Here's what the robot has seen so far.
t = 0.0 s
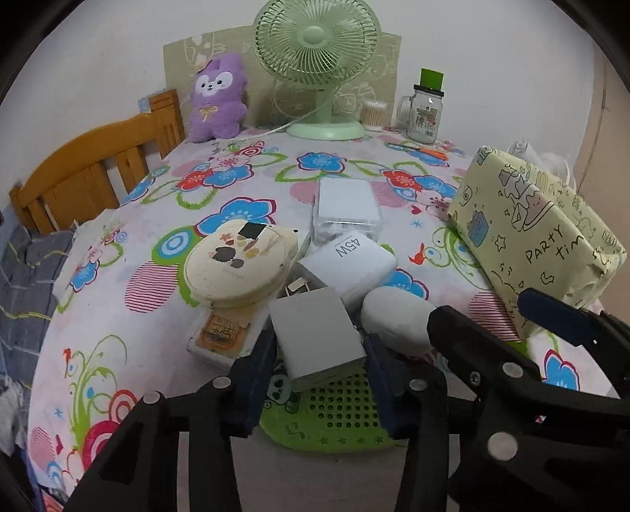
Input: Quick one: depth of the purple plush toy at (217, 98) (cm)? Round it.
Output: ~38 cm
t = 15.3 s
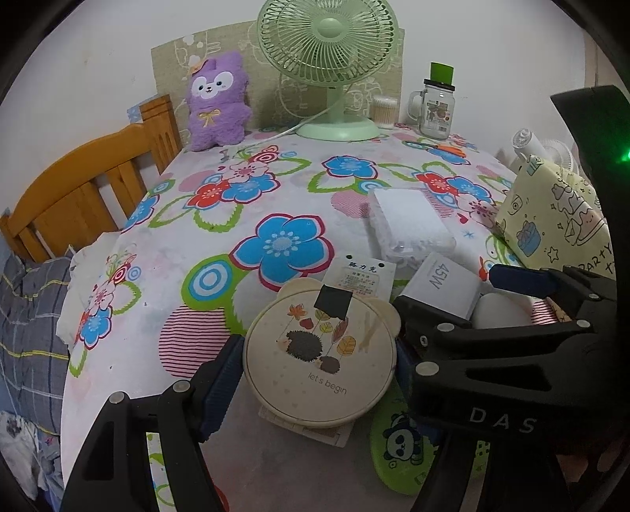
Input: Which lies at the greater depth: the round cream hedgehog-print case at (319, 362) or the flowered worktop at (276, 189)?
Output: the flowered worktop
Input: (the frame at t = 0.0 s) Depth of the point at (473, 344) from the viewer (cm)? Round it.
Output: ~7 cm
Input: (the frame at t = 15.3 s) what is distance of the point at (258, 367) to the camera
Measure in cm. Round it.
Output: ~10 cm
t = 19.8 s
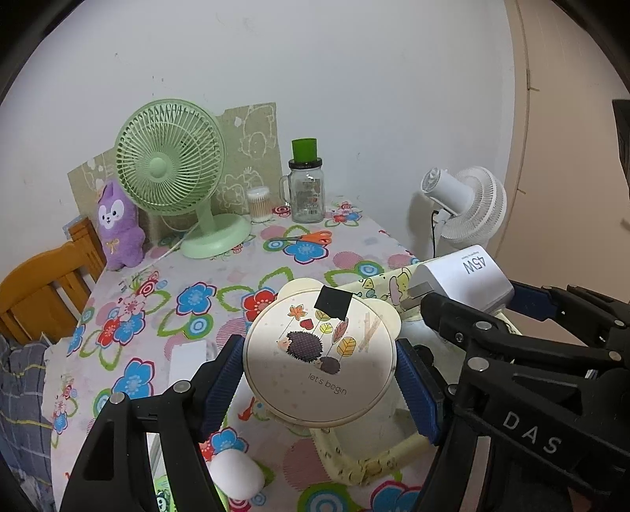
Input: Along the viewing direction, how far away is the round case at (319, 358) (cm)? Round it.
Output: ~11 cm
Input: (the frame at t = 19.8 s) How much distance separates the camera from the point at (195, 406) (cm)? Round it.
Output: ~7 cm
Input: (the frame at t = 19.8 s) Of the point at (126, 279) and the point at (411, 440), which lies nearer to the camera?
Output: the point at (411, 440)
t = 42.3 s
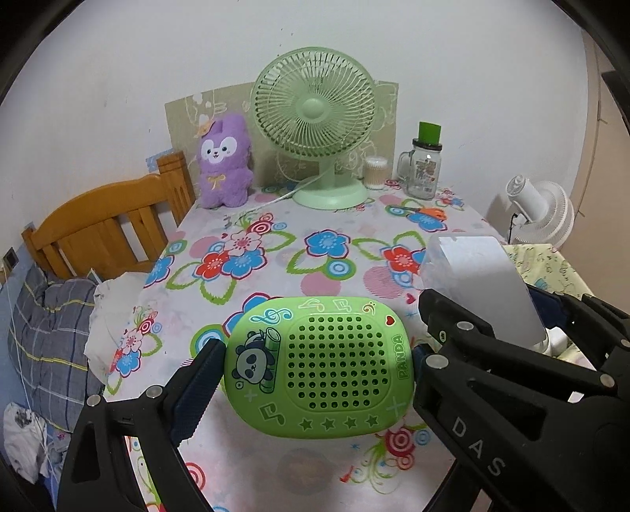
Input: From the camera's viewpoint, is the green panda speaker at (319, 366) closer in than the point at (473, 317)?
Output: no
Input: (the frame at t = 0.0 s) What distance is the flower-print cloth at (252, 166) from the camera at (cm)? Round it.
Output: ~33 cm
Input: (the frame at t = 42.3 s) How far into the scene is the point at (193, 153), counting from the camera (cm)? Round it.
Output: ~51 cm
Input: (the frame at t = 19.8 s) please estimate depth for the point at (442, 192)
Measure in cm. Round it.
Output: ~60 cm
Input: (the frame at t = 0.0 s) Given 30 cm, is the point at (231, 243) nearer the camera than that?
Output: yes
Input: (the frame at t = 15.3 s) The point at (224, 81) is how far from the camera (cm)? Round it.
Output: ~33 cm
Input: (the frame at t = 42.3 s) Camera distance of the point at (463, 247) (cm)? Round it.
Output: ~12 cm
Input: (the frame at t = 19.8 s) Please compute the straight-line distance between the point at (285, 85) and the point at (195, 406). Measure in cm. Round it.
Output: ~63 cm
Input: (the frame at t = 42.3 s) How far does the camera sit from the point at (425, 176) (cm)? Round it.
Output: ~49 cm
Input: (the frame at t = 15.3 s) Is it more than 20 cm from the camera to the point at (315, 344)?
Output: no
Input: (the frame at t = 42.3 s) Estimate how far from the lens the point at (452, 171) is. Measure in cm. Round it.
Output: ~63 cm
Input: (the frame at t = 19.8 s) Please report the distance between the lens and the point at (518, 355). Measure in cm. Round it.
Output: ~6 cm
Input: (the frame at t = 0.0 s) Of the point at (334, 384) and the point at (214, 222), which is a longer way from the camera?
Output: the point at (214, 222)
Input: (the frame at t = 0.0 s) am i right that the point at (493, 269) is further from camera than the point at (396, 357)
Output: yes
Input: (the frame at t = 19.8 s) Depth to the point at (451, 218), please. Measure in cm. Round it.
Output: ~67 cm
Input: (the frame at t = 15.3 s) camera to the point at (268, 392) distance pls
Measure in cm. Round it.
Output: ~10 cm
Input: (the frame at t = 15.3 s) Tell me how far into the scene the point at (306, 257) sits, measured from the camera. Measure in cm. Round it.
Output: ~19 cm
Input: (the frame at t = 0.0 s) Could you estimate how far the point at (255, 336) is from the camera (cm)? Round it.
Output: ~13 cm
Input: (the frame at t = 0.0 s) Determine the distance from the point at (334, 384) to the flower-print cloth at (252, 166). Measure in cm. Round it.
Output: ~32 cm
